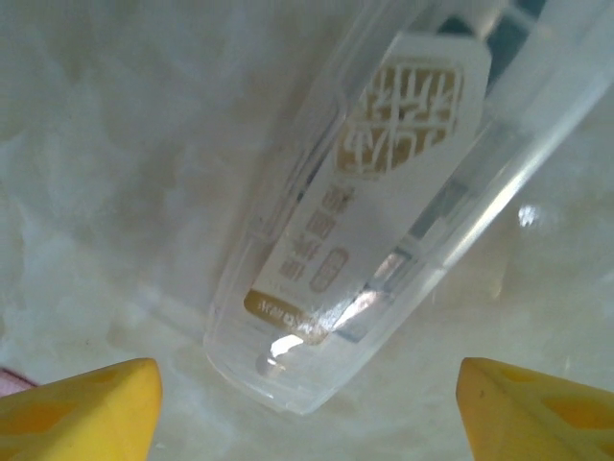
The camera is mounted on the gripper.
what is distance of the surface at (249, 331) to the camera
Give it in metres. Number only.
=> 0.099
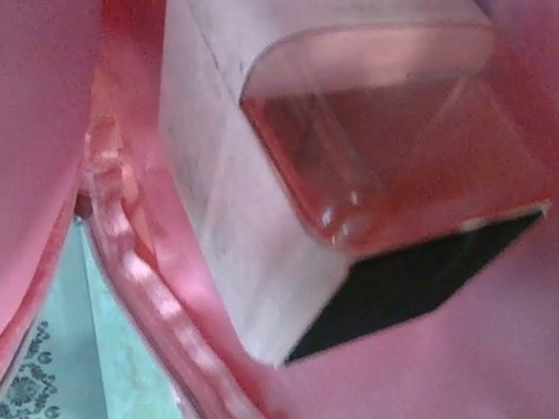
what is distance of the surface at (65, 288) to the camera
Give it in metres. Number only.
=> 0.632
